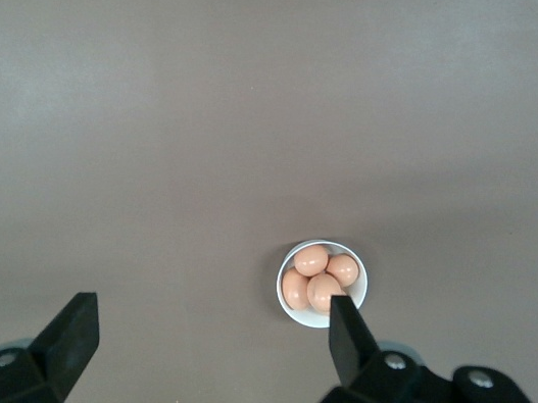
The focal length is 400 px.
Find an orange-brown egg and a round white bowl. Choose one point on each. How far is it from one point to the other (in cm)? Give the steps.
Orange-brown egg: pixel (294, 283), depth ≈ 51.2 cm
Round white bowl: pixel (307, 316), depth ≈ 51.7 cm
Gap across the image ≈ 5.0 cm
Depth gap = 51.7 − 51.2 = 0.5 cm
Straight-line distance = √(gap across the image² + depth gap²) = √(5.0² + 0.5²) = 5.0 cm
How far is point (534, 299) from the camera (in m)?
0.57
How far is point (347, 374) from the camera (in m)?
0.12
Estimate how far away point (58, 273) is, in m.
0.55
